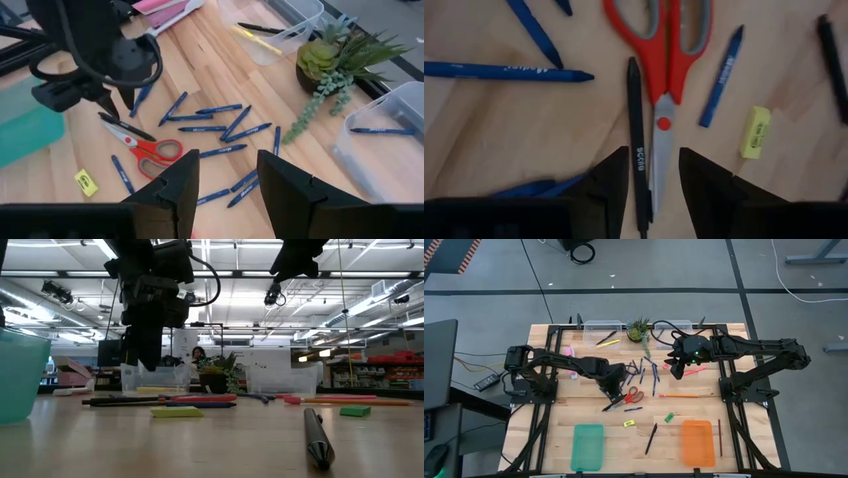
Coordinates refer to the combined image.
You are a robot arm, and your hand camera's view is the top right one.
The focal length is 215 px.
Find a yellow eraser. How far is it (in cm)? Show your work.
Position in the image: (755, 131)
Edges: (746, 159), (762, 107)
Span in pixels = √((762 − 746)² + (159 − 107)²) = 54 px
Physical span ≈ 5.2 cm
Distance from the camera = focal length × physical span ÷ span in pixels = 215 × 5.2 ÷ 54 = 20.7 cm
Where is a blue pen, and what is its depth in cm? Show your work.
Position in the image: (721, 75)
Edges: (703, 126), (742, 25)
Span in pixels = √((742 − 703)² + (126 − 25)²) = 108 px
Physical span ≈ 8.9 cm
Distance from the camera = focal length × physical span ÷ span in pixels = 215 × 8.9 ÷ 108 = 17.7 cm
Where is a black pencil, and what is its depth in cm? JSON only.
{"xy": [636, 143], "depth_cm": 16.0}
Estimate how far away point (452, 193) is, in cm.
12.8
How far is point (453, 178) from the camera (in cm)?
12.7
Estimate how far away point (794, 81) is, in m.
0.214
